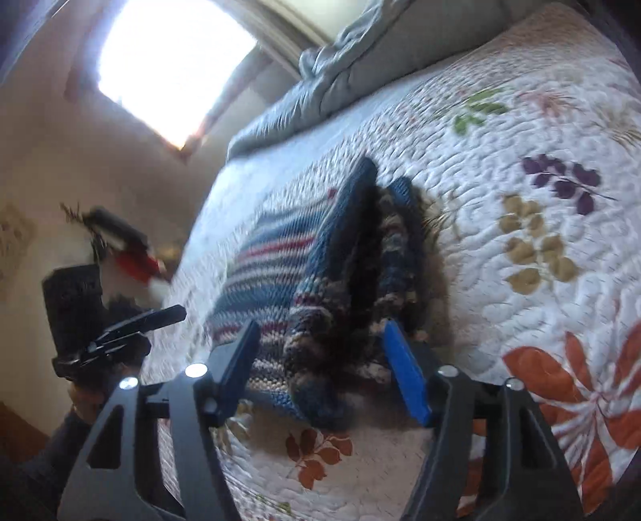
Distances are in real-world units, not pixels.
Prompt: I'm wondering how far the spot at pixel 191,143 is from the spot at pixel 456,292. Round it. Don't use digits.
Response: two hundred forty-nine centimetres

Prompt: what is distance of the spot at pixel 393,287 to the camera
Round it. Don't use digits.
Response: fifteen centimetres

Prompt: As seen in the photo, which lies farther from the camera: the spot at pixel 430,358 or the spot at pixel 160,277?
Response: the spot at pixel 160,277

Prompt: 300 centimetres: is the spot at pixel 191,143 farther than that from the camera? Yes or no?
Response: no

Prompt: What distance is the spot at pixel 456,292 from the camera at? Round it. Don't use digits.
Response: seventeen centimetres

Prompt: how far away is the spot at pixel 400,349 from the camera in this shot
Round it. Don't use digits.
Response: nine centimetres

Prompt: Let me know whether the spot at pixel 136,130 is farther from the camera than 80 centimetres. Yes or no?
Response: yes

